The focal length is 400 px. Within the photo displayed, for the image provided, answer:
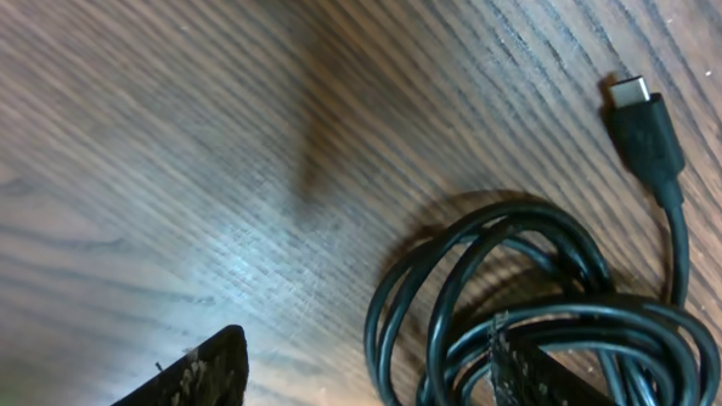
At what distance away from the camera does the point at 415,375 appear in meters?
0.15

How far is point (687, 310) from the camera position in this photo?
0.433 ft

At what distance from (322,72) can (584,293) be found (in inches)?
4.23

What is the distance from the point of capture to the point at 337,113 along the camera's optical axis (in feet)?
0.35

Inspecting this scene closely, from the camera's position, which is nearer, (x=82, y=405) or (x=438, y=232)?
(x=438, y=232)

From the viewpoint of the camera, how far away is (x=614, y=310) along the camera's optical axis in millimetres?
116

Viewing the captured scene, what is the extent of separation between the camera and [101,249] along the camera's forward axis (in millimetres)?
127

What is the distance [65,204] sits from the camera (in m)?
0.12

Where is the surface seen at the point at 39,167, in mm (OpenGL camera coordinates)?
(-93, 10, -116)

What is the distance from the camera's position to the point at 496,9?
96 mm

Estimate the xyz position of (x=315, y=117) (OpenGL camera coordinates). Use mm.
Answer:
(-12, 23, -108)

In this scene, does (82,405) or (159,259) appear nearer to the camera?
(159,259)

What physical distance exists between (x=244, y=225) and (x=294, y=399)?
0.08 metres

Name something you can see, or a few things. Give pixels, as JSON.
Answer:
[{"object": "thin black cables", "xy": [517, 212]}]

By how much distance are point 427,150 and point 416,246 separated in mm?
31

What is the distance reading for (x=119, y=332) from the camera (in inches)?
5.54

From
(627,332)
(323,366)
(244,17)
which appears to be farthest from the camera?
(323,366)

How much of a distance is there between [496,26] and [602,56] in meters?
0.03
